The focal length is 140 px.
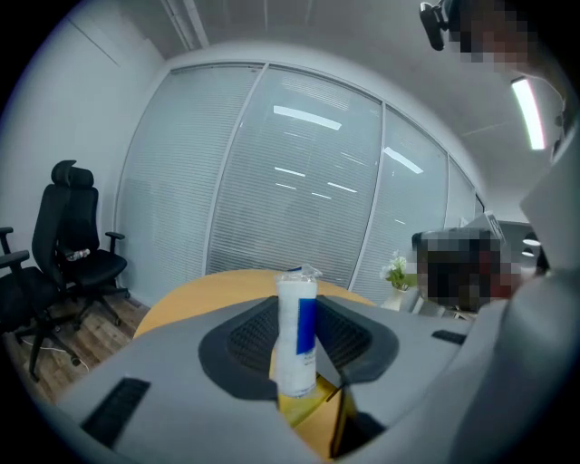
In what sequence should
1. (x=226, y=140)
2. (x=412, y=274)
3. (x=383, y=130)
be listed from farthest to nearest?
(x=383, y=130) → (x=226, y=140) → (x=412, y=274)

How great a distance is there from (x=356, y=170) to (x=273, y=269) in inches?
36.23

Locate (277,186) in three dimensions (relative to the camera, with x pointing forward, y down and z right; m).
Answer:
(0.855, -0.292, -0.086)

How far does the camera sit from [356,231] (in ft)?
3.062

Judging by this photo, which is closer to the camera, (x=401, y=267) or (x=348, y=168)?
(x=401, y=267)

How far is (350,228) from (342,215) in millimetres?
116

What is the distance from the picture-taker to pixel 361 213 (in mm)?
921

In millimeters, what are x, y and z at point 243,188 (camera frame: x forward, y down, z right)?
(837, -275, -309)

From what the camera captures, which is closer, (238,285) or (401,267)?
(401,267)

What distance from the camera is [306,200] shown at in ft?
2.891

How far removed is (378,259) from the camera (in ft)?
3.195

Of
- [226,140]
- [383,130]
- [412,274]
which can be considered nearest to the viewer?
[412,274]

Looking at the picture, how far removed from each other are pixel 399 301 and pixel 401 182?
1.016 m

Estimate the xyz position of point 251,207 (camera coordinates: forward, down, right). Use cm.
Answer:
(85.6, -15.2, -25.5)

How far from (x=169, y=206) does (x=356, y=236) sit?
1.377 metres

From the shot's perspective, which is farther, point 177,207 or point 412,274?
point 177,207

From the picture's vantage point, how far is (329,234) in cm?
91.8

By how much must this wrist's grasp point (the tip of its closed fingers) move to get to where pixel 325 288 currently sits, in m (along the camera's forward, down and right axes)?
(0.653, 0.287, 0.198)

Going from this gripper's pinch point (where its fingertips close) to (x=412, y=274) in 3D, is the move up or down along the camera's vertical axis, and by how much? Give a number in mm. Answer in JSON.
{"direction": "down", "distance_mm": 81}

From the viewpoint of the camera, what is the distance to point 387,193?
922mm

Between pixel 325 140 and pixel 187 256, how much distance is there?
1.288m

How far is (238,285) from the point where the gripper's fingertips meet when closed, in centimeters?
56.0

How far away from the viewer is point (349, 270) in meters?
0.960

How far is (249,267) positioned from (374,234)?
0.949 m

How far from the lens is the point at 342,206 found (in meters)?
0.904

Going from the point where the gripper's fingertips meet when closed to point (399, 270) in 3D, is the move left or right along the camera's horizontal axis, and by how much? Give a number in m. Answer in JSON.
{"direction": "right", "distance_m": 0.338}

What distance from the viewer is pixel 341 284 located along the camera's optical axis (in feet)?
3.163
